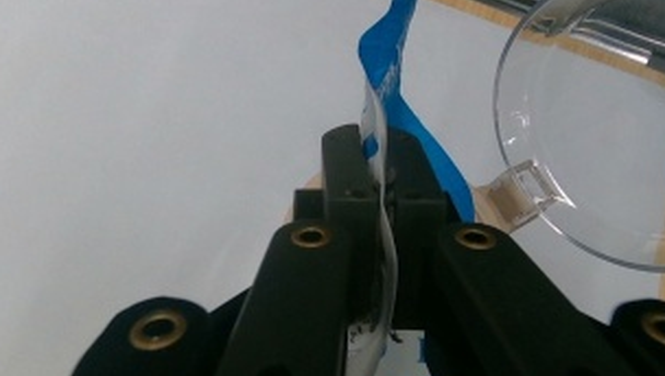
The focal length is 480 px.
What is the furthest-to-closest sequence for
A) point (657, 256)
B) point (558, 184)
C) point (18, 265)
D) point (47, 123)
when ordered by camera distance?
point (47, 123), point (18, 265), point (558, 184), point (657, 256)

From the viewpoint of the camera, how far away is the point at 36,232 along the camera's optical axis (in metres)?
0.246

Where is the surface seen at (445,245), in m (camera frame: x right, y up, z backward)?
(0.019, -0.010, -0.078)

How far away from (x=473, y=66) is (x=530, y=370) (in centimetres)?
27.6

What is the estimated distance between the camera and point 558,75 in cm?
31.1

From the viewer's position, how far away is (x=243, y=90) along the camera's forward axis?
285mm

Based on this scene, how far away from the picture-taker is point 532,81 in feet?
0.470

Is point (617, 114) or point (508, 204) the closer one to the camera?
point (508, 204)

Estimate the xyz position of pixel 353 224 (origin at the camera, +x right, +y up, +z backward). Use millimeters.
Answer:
(4, -7, -89)

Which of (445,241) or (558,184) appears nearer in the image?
(445,241)

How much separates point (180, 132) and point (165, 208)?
46mm

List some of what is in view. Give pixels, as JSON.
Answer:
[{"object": "pouch", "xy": [397, 47]}, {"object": "clear plastic cup", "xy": [635, 121]}]

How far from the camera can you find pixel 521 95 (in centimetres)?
14.5

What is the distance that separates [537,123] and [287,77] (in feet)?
0.577

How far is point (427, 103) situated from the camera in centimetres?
29.0

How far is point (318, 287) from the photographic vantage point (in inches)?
2.69

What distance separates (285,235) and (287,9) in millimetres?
260

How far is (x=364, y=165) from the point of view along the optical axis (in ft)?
0.331
